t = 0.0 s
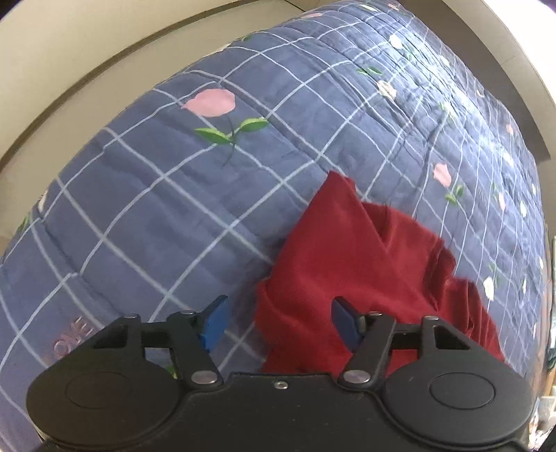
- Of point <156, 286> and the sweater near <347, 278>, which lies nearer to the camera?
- The closer one is point <156, 286>.
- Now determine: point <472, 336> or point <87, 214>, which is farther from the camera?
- Point <472, 336> is more distant.
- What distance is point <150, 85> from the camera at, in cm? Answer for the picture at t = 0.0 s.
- Point <150, 85> sits about 75.1 cm away.
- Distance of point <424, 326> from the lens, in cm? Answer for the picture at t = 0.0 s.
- Approximately 8.4 cm.
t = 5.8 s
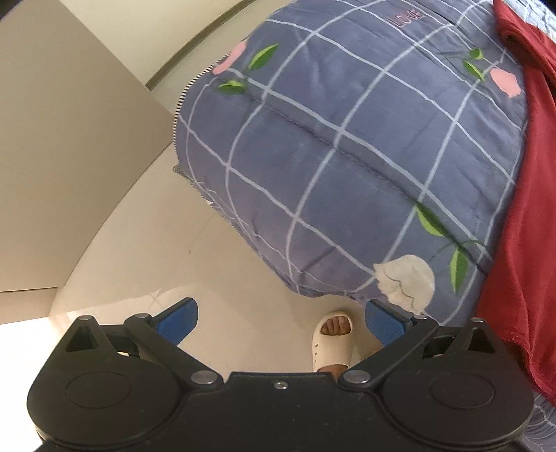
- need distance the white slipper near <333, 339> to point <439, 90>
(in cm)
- Roughly 60.5 cm.
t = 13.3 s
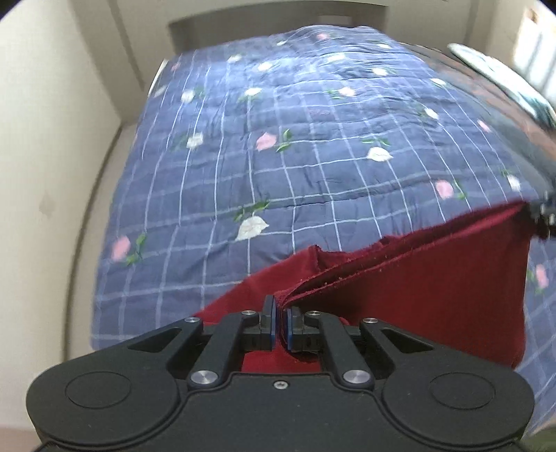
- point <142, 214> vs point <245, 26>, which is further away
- Probably point <245, 26>.
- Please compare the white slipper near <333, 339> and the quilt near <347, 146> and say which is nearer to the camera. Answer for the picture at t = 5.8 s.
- The closer one is the quilt.
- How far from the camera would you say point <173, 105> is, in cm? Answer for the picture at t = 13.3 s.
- About 62.5 cm from the camera.
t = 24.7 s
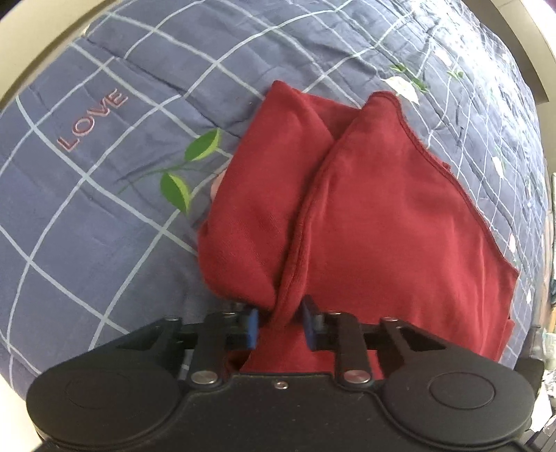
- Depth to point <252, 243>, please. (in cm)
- The depth is 13.9 cm.
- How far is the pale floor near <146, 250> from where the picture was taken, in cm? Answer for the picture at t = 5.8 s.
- Close to 77.4 cm.
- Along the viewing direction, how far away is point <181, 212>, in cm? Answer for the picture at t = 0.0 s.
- 19.0 cm, roughly.
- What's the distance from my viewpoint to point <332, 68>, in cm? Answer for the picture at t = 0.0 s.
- 29.9 cm from the camera.
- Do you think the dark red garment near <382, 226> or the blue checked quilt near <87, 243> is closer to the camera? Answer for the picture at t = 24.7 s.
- The blue checked quilt, I think.
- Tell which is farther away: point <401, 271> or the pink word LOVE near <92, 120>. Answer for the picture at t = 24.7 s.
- Probably point <401, 271>.
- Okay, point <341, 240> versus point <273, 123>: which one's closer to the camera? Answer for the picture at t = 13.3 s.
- Pretty sure it's point <341, 240>.
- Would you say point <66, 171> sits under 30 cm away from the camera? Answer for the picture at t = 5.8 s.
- no
